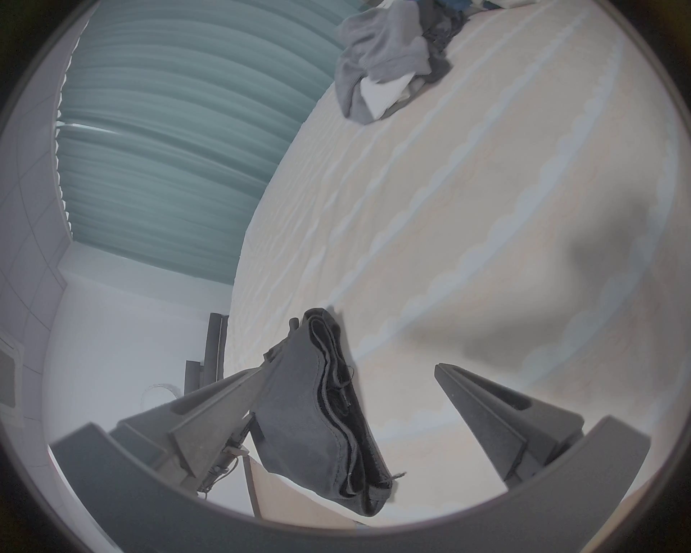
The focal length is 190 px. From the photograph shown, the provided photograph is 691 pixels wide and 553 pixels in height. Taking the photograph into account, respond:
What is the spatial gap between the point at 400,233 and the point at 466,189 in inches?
2.73

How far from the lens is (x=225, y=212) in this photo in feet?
5.17

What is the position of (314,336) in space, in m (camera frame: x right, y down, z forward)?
(-0.034, 0.066, 0.201)

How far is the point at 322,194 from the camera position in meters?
0.33

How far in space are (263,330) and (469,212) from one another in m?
0.45

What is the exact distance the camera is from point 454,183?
0.433 feet

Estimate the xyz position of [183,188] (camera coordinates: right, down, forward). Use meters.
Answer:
(-1.457, -0.792, 1.248)

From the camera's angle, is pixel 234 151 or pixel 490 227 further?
pixel 234 151

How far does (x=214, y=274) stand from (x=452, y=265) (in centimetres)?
275.1

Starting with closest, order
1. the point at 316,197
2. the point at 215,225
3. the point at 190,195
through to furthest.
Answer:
the point at 316,197 → the point at 190,195 → the point at 215,225

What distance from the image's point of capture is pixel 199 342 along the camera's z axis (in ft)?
6.67

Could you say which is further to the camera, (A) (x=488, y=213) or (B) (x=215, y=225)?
(B) (x=215, y=225)

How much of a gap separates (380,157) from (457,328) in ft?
0.73

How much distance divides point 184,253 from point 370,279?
2533 millimetres

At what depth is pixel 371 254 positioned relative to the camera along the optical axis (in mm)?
191

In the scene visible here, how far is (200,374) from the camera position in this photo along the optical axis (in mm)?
1706

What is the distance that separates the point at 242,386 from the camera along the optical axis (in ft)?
0.23

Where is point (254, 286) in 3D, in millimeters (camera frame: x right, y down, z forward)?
(-308, 33, 599)

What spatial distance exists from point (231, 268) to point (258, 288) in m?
2.05

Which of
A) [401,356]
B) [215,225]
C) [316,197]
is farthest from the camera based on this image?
[215,225]

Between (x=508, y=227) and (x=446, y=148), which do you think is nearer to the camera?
(x=508, y=227)

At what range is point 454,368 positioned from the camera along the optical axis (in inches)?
3.02

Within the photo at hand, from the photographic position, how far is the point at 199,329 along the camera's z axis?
2.12 meters
